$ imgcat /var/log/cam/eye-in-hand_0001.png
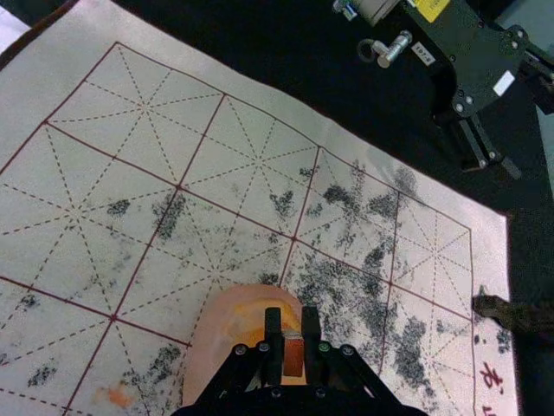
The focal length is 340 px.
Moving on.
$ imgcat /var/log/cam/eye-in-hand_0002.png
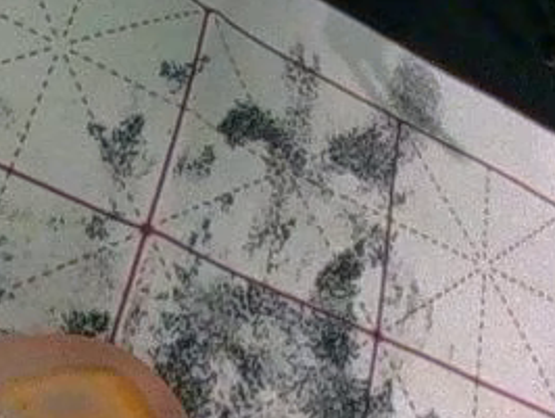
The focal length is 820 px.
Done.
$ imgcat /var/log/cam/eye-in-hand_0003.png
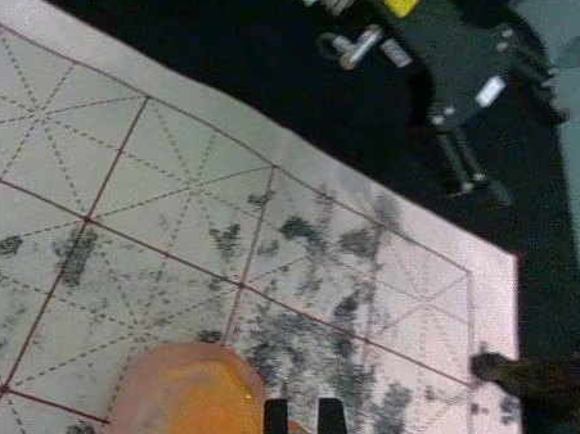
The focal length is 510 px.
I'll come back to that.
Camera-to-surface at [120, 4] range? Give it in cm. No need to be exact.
37 cm
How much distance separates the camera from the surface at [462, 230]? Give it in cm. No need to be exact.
45 cm
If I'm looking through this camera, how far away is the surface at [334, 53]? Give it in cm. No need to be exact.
33 cm
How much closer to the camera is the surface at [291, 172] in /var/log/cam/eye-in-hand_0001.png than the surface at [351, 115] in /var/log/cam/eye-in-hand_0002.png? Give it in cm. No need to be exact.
5 cm
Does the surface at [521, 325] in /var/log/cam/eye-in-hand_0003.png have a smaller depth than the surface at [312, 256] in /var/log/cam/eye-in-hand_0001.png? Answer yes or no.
No
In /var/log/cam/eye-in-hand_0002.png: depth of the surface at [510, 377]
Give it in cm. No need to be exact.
35 cm
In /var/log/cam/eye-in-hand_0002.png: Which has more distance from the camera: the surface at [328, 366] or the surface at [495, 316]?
The surface at [495, 316]
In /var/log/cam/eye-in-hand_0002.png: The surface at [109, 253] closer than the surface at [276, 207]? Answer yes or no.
Yes
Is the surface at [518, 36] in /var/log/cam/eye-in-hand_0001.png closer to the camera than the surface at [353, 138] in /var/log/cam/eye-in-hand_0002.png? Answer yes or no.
Yes
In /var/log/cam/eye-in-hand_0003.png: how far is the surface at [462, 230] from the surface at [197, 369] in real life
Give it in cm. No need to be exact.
28 cm
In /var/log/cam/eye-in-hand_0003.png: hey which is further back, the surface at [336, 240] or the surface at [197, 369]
The surface at [336, 240]
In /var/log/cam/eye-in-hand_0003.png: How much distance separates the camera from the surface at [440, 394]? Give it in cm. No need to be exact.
36 cm
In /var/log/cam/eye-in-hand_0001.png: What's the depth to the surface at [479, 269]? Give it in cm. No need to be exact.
35 cm
